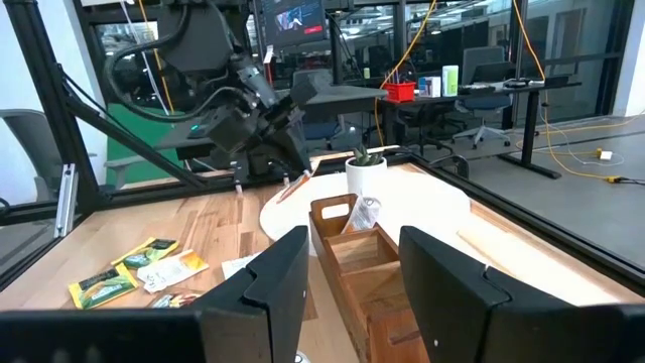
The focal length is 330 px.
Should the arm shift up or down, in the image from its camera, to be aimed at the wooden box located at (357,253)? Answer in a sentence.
As shown by the wrist cam, the gripper reaches the wooden box in aim by moving down.
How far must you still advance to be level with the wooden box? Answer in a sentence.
The wooden box lies ahead of the gripper tips, along the gripper axis, by 25.5 cm.
